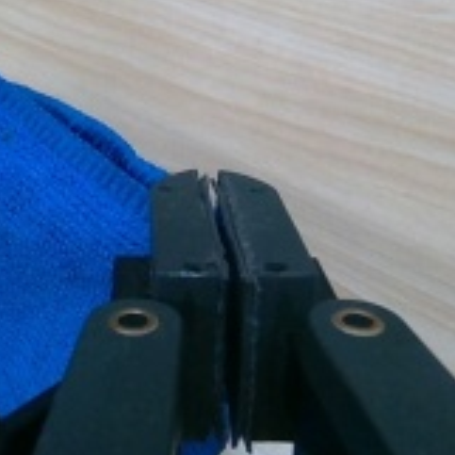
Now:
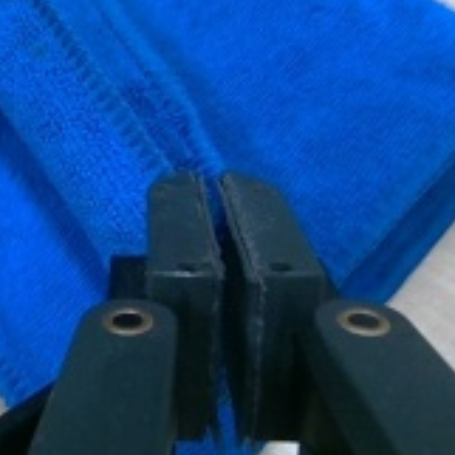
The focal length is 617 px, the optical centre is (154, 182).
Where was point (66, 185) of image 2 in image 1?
moved
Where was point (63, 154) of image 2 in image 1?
moved
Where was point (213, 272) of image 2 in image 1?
on the gripper
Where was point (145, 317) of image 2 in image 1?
on the gripper
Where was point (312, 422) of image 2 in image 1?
on the gripper
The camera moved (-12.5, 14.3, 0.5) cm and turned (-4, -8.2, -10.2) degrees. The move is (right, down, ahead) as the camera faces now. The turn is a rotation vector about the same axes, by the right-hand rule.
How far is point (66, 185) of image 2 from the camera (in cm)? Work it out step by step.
Same point in image 1: it moved, so can't triangulate
Depth ≈ 12.6 cm
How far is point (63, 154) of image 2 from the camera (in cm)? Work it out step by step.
Same point in image 1: it moved, so can't triangulate
Depth ≈ 12.6 cm
